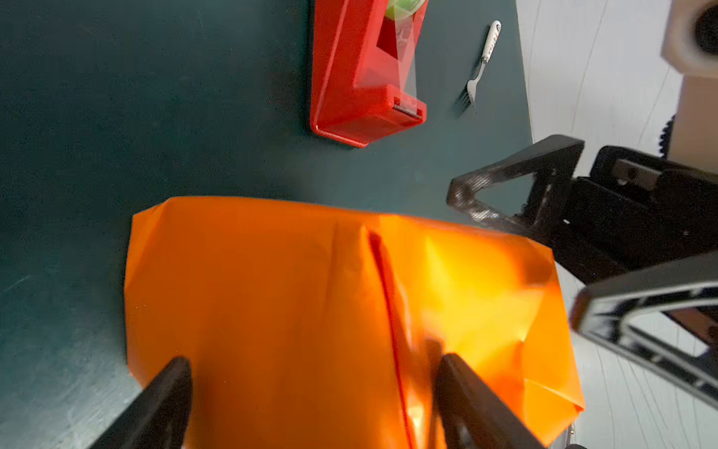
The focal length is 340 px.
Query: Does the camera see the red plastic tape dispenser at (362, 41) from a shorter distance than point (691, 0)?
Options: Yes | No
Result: No
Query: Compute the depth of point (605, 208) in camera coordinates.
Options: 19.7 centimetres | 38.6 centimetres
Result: 19.7 centimetres
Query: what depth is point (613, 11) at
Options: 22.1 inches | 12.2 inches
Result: 22.1 inches
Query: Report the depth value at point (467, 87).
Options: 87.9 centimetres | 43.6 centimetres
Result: 43.6 centimetres
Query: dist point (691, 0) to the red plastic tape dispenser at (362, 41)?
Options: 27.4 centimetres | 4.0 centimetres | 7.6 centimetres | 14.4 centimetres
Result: 14.4 centimetres
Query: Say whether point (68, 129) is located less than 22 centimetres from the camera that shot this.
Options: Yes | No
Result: Yes
